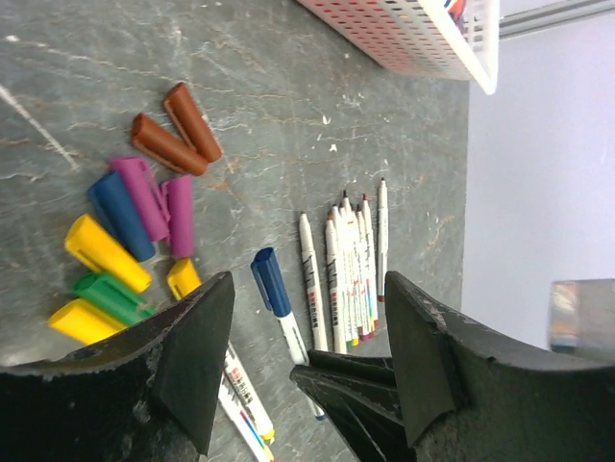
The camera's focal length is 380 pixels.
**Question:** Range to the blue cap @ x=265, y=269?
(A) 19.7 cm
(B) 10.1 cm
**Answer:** (A) 19.7 cm

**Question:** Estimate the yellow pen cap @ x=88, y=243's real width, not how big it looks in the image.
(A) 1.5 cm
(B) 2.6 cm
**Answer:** (A) 1.5 cm

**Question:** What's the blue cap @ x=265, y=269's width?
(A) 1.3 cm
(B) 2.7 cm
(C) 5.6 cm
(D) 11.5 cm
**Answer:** (A) 1.3 cm

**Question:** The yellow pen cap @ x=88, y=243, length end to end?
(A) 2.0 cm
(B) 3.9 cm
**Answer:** (B) 3.9 cm

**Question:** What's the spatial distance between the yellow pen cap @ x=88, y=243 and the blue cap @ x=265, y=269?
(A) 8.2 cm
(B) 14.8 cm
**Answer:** (A) 8.2 cm

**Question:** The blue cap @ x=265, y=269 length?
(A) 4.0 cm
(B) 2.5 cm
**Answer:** (A) 4.0 cm

